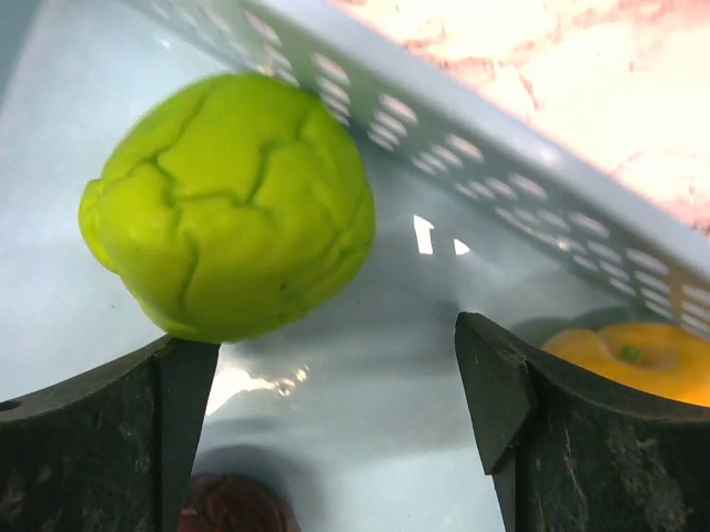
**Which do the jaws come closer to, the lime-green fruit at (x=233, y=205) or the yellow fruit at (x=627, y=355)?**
the lime-green fruit

